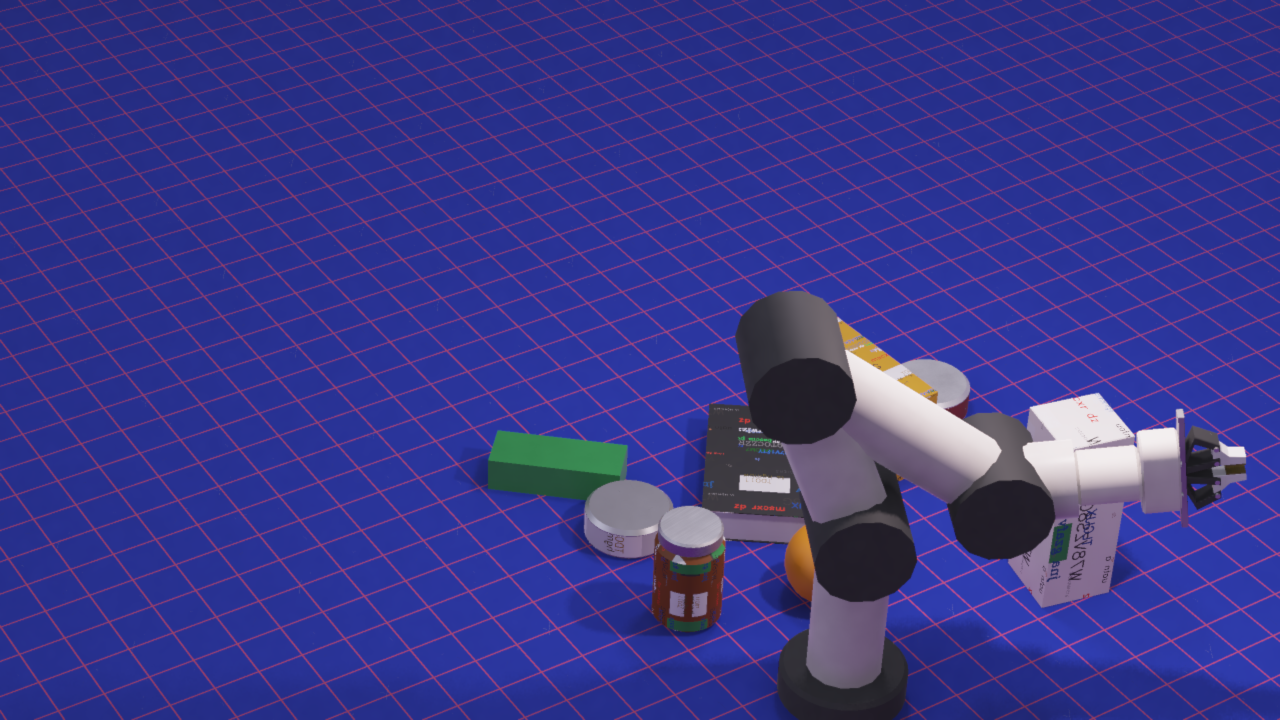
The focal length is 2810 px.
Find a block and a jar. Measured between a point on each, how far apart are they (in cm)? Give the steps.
Block: pixel (553, 465), depth ≈ 273.3 cm
Jar: pixel (688, 569), depth ≈ 254.1 cm
Offset across the image ≈ 15.5 cm
Depth offset = 273.3 - 254.1 = 19.2 cm
Straight-line distance = sqrt(offset across the image^2 + depth offset^2) = sqrt(15.5^2 + 19.2^2) = 24.7 cm
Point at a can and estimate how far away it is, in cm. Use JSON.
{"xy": [625, 518], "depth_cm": 267.0}
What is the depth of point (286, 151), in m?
3.258
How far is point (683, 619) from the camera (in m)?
2.576
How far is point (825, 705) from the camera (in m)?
2.470
